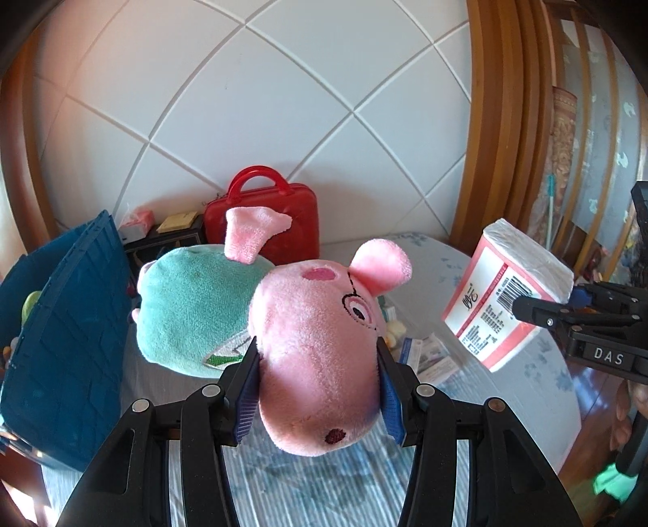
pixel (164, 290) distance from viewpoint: 12 cm.
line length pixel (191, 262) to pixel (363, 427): 12 cm.
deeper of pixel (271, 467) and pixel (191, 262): Pixel (271, 467).
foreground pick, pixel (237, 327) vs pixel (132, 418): Pixel (132, 418).
